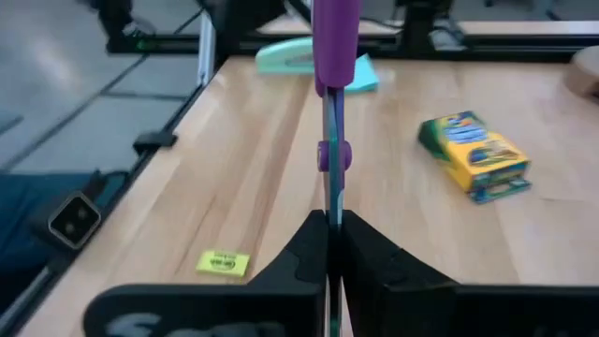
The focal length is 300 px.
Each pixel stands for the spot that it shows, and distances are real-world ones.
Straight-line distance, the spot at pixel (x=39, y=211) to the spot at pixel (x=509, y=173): 47.0 cm.
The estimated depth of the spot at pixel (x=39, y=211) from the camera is 28.3 cm.
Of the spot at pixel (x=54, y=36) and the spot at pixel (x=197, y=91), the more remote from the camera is the spot at pixel (x=54, y=36).
